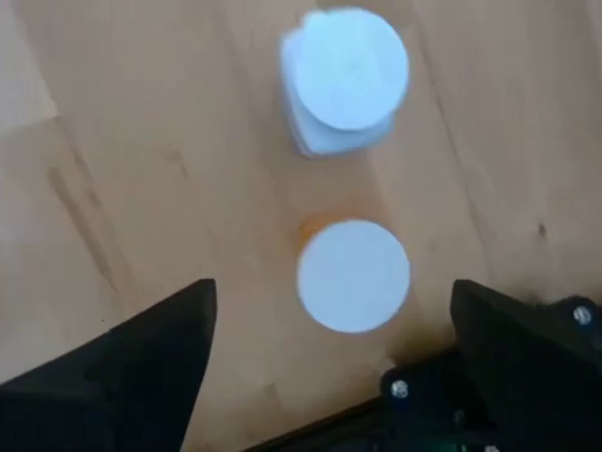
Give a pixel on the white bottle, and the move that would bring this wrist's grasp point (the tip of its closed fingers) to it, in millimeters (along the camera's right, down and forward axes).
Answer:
[344, 77], offset (3, -65, 19)

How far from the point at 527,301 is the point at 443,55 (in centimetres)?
14.8

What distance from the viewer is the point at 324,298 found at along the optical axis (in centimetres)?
15.6

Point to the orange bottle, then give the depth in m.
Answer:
(354, 275), 0.157 m

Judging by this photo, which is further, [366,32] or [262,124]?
[262,124]

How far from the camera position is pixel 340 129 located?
0.432ft

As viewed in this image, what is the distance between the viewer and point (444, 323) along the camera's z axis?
234mm

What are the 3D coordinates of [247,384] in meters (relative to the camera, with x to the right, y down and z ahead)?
(-0.031, 0.092, 0.235)

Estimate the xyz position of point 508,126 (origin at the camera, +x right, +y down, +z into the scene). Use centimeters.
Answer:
(11.3, -5.5, 21.8)

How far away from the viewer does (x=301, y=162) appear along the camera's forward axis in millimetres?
216

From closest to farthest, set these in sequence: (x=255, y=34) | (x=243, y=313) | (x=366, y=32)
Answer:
1. (x=366, y=32)
2. (x=255, y=34)
3. (x=243, y=313)

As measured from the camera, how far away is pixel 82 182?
0.212 meters

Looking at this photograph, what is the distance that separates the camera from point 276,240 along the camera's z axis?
222 millimetres

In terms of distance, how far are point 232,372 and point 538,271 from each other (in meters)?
0.186

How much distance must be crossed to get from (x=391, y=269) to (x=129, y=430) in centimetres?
11.5

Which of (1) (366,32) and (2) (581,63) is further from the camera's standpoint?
(2) (581,63)

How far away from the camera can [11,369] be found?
227 millimetres

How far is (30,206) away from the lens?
21.3 centimetres

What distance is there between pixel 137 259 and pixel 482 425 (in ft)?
0.670
